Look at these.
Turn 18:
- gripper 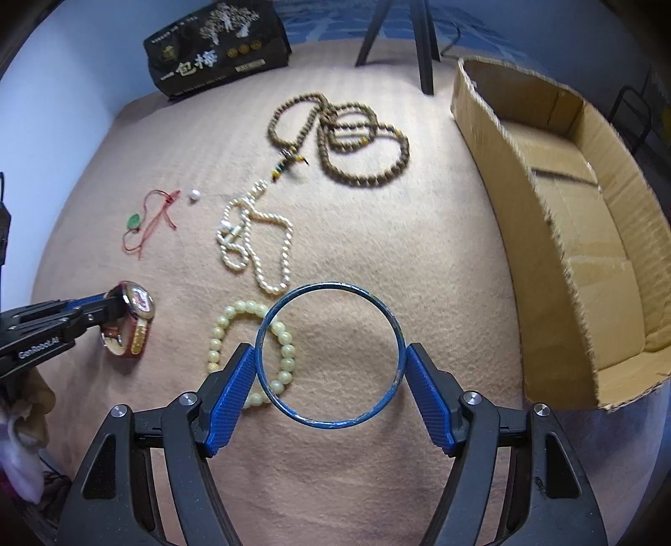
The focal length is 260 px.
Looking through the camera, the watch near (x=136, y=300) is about 15.0 cm away.
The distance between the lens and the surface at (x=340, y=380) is 12.9 cm.
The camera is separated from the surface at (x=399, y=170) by 17.1 cm.
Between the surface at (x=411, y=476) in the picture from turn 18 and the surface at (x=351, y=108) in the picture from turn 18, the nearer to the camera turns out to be the surface at (x=411, y=476) in the picture from turn 18.
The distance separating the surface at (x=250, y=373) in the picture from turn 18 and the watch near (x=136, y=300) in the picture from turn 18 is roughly 11.9 cm.
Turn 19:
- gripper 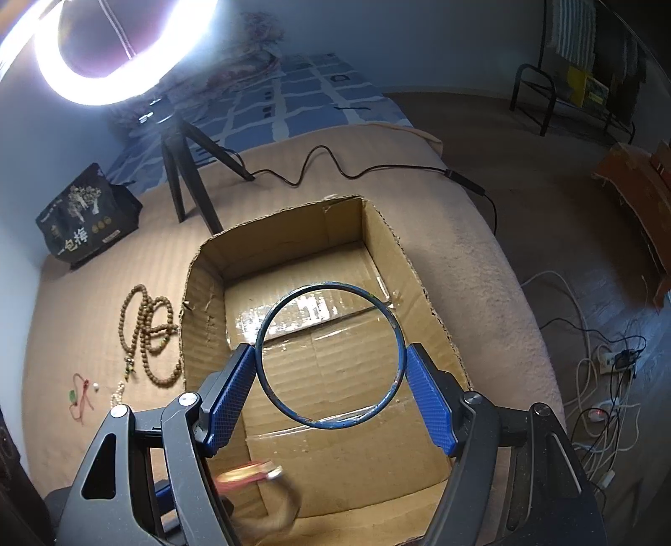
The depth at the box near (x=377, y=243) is 22.3 cm.
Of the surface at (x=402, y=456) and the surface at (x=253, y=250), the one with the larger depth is the surface at (x=253, y=250).
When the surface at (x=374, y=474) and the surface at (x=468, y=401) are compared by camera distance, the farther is the surface at (x=374, y=474).
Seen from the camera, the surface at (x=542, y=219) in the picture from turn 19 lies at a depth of 65.6 cm.
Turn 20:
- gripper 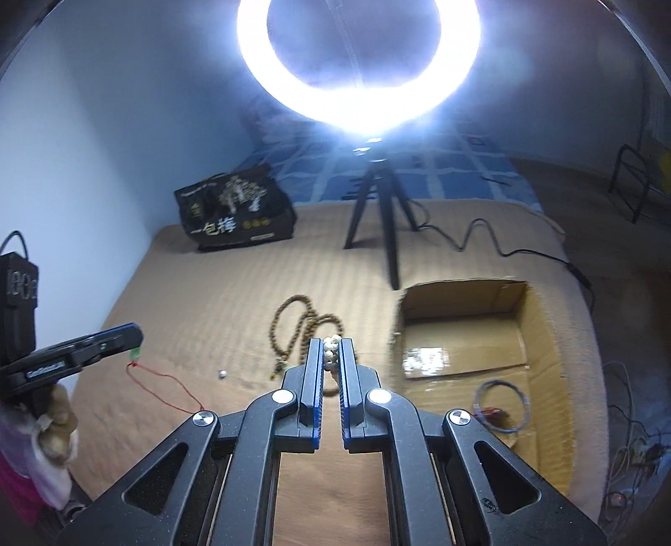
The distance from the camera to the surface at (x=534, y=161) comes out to 113.2 cm.
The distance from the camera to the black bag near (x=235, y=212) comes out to 46.2 cm.
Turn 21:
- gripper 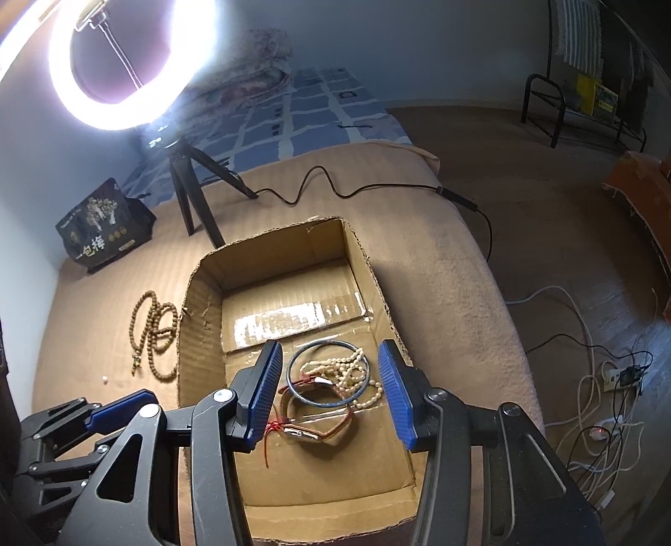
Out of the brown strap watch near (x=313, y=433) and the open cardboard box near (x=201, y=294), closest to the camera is the brown strap watch.
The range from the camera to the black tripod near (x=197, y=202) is 29.4 cm.
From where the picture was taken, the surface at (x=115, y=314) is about 32.6 cm away.
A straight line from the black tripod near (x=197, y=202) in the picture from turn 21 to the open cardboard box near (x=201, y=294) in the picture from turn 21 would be 13.0 cm long.
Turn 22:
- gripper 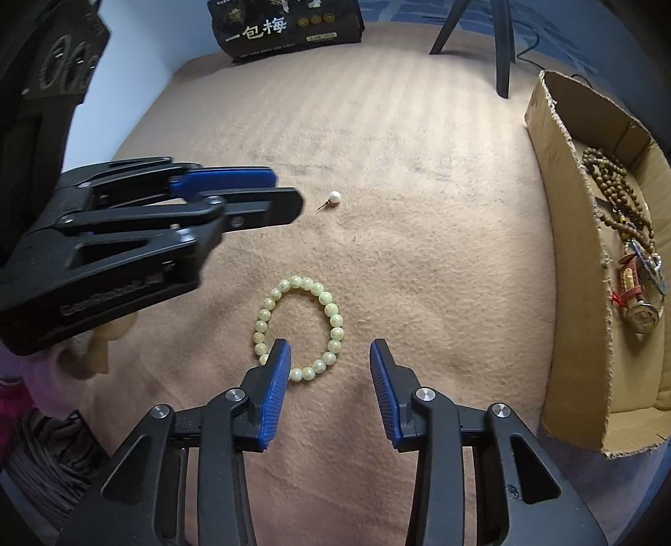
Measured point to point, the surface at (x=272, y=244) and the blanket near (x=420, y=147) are 13.4 cm apart.
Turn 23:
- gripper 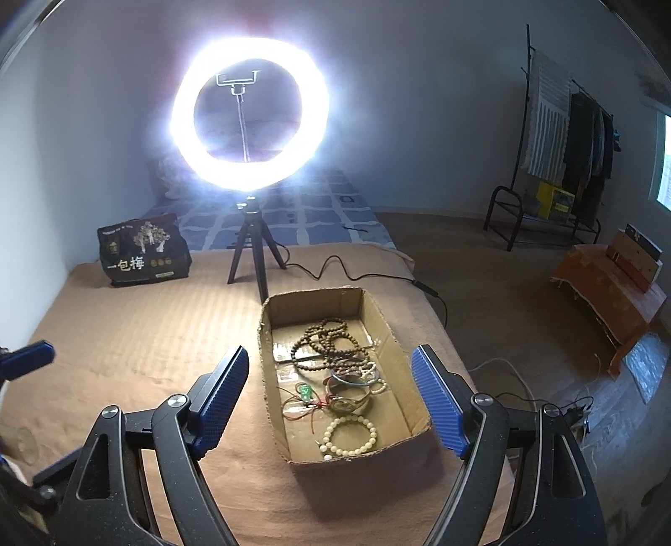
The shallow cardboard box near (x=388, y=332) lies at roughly 35.5 cm from the camera.
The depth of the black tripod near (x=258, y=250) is 45.8 cm.
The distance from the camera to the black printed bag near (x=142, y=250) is 47.9 cm.
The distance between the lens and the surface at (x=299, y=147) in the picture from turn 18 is 20.0 cm.
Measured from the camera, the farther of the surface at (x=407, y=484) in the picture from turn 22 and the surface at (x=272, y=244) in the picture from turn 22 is the surface at (x=272, y=244) in the picture from turn 22.
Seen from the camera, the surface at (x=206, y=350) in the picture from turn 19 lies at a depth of 19.1 cm.
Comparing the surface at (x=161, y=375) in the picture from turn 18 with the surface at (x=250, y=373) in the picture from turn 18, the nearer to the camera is the surface at (x=250, y=373) in the picture from turn 18.
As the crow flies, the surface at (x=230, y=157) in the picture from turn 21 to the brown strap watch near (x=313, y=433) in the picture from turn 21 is 60.9 cm.
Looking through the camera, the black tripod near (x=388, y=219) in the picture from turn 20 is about 32.7 cm away.
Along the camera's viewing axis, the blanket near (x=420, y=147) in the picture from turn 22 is 17.2 cm out.
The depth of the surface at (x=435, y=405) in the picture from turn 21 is 7.3 cm.
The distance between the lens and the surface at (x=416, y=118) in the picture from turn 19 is 104.1 cm.
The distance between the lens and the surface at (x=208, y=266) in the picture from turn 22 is 18.5 cm.
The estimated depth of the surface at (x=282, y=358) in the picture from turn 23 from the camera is 36.9 cm.
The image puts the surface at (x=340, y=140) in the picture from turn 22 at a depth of 19.3 cm.
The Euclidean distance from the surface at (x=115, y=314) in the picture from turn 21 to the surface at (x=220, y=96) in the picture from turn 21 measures 88.9 cm.
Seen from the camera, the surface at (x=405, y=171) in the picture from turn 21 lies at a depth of 37.7 cm.
